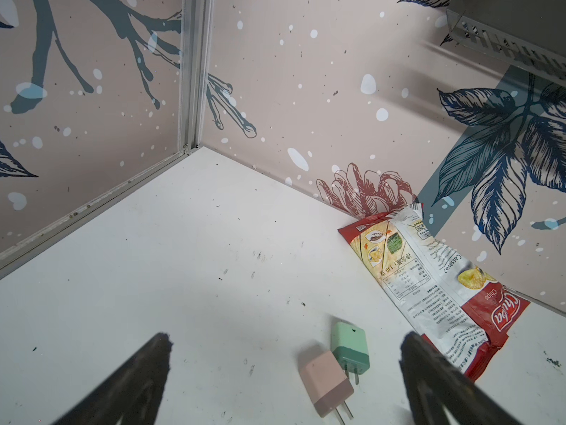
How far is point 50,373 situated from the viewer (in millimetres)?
220

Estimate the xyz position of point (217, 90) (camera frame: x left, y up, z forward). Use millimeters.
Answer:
(150, 260, 538)

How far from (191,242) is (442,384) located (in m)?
0.350

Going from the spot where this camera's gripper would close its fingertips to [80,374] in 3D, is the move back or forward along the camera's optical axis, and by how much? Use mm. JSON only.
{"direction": "forward", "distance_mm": 131}

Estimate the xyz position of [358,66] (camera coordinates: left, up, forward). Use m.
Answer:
(-0.143, 0.257, 0.444)

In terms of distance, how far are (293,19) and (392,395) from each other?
572 millimetres

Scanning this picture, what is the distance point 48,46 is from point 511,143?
72.6 cm

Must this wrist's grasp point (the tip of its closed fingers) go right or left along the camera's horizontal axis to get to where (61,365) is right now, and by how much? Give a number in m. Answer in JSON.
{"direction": "left", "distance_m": 0.207}

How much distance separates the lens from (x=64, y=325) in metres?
0.248

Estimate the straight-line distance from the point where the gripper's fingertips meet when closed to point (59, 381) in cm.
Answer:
25.3

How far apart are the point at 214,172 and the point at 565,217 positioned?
0.717m

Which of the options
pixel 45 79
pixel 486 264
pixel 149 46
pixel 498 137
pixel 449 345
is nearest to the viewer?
pixel 45 79

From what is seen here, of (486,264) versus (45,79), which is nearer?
(45,79)

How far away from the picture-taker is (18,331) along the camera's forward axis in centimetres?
23.4

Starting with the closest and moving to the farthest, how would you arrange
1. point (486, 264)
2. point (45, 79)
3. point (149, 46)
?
point (45, 79)
point (149, 46)
point (486, 264)

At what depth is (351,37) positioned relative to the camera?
16.75 inches

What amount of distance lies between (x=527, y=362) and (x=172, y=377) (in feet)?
1.801

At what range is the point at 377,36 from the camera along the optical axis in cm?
41.5

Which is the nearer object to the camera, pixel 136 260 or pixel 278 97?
pixel 136 260

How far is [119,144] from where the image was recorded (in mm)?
432

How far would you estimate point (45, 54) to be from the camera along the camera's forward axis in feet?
0.916

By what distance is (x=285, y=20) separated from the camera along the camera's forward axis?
437 mm

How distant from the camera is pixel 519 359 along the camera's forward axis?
0.401 meters

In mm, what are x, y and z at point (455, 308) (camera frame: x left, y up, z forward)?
(-271, -141, 377)

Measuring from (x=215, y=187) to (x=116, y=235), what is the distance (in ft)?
0.623

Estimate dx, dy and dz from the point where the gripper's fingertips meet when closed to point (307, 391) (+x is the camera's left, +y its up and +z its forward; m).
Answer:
(-0.028, -0.137, 0.174)

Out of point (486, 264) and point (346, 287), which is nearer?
point (346, 287)
